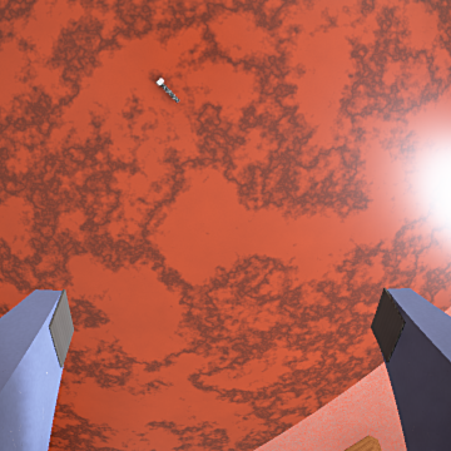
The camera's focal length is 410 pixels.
With the gripper as reference, the bolt sits to the left.
With respect to the fingers, the spot at pixel (155, 411) is located on the left.
The approach depth from the fingertips to the bolt is about 0.181 m.
The spot at pixel (155, 411) lies ahead of the gripper tips, along the gripper axis, by 0.180 m.
The forward distance from the fingertips along the gripper's axis to the spot at pixel (198, 262) is 0.183 m.
For the jaws to point directly at the bolt, the camera frame direction is up.
